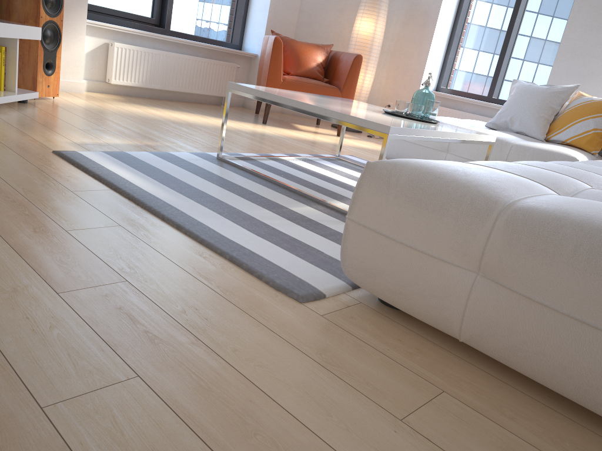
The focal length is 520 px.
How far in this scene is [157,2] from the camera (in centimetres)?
510

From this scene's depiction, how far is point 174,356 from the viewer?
109 centimetres

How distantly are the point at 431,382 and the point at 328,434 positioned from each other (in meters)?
0.34

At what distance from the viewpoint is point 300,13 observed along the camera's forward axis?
5.88m

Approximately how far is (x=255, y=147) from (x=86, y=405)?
113 inches

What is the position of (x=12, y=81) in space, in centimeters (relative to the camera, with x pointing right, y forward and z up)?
(-184, 333, 92)

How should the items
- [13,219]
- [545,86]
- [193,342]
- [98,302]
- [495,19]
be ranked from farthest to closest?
[495,19]
[545,86]
[13,219]
[98,302]
[193,342]

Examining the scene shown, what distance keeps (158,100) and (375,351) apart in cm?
438

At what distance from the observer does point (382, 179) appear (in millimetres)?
1409

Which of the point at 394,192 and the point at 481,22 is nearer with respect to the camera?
the point at 394,192

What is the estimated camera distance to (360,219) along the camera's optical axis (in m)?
1.46

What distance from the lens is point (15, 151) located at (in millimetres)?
2324

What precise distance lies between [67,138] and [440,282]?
223 cm

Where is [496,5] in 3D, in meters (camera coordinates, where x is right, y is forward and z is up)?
(2.07, 5.53, 2.33)

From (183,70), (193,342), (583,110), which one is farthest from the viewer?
(183,70)

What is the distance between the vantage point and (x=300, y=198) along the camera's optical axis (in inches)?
98.3

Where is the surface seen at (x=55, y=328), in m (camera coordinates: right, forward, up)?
(-0.52, 1.10, -0.22)

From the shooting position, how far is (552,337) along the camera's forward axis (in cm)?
114

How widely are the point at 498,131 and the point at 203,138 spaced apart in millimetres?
2151

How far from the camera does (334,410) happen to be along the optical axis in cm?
102

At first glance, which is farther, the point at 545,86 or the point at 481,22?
the point at 481,22

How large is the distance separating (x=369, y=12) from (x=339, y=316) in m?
4.74

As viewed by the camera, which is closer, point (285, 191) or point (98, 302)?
point (98, 302)
